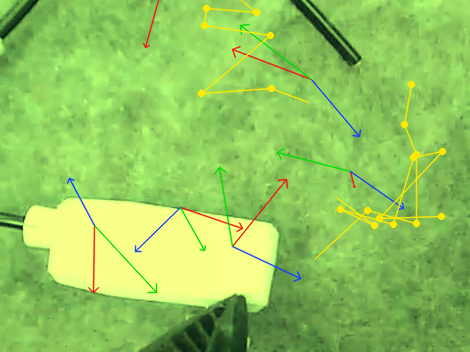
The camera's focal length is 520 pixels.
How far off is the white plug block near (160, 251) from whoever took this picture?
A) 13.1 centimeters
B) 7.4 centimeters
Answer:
A) 13.1 centimeters
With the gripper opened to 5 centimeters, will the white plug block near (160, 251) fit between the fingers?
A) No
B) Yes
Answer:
B) Yes
